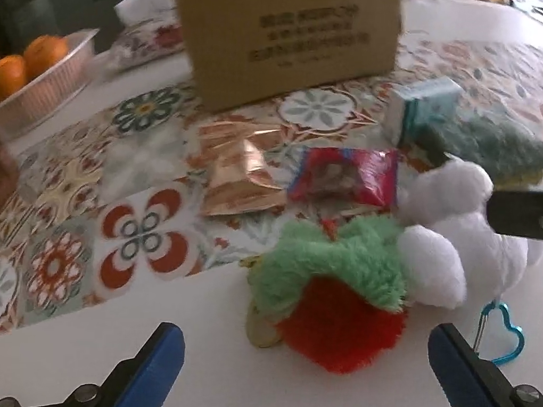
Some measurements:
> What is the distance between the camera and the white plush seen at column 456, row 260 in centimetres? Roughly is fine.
approx. 15 centimeters
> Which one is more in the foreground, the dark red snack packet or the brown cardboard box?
the dark red snack packet
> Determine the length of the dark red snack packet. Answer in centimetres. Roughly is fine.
approx. 8 centimeters
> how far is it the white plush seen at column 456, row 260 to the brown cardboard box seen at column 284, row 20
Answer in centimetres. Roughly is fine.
approx. 26 centimeters
